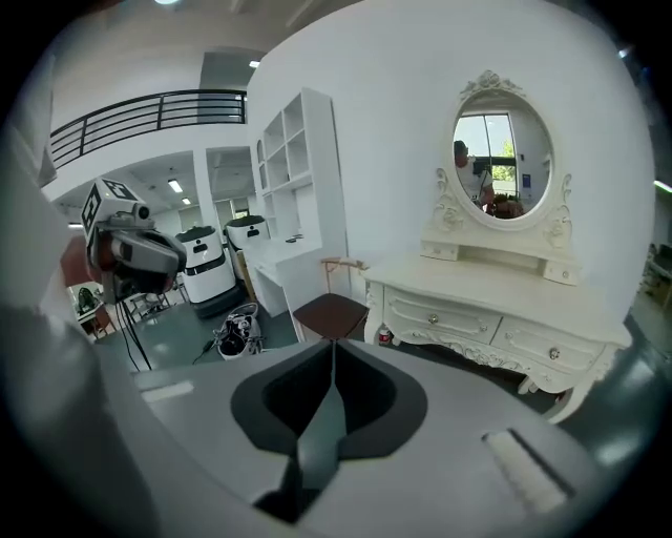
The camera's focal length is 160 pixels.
Comparing the point at 276,345 with the point at 381,170, the object at greater depth is the point at 276,345.
The point at 233,349 is at a depth of 1133 mm.
The point at 188,245 lies at roughly 1456 mm from the camera.
The point at 316,284 has a depth from the camera of 1190 mm.
